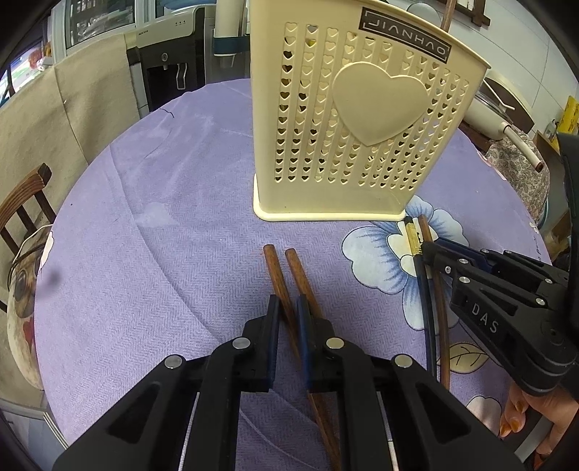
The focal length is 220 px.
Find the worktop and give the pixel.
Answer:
(163,253)

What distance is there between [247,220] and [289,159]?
5.9 cm

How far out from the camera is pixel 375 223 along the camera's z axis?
6.85 inches

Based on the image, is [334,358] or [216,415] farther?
[334,358]

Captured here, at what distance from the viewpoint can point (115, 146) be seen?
0.728 feet

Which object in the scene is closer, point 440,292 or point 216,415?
point 216,415

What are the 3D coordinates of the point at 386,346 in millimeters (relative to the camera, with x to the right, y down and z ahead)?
(61, 64, 118)

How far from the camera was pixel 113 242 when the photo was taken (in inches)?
5.55

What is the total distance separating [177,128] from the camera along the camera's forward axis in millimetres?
242

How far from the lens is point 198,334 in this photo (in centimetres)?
11.4

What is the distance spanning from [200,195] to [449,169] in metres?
0.325

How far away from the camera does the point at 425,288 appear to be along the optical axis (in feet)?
0.461

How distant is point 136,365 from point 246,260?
102 millimetres

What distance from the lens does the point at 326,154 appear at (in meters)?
0.124

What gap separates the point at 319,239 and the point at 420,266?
3.29 inches

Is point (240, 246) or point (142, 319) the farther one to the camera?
point (240, 246)

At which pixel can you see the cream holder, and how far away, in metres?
(344, 120), 0.101 metres

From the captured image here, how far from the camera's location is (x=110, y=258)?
5.24 inches

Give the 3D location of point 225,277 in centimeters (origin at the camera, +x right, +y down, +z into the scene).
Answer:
(-4.1, 2.1, 13.7)
